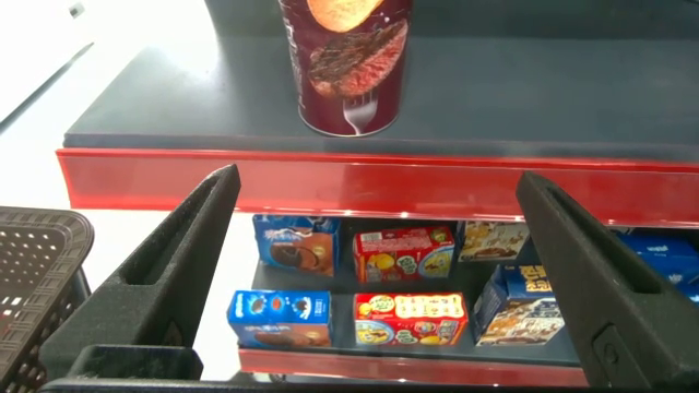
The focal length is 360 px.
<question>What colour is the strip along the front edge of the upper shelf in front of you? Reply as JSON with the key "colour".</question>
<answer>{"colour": "red"}</answer>
<question>Depth to the point at (558, 70), please. I need it in cm. Answer in JSON.</question>
<answer>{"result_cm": 23.5}</answer>
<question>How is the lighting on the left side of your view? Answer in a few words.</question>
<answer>Very bright and overexposed.</answer>
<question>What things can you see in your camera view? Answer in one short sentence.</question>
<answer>I can see shelves holding a can and several small boxes, a perforated basket at the left, and my two dark gripper fingers.</answer>
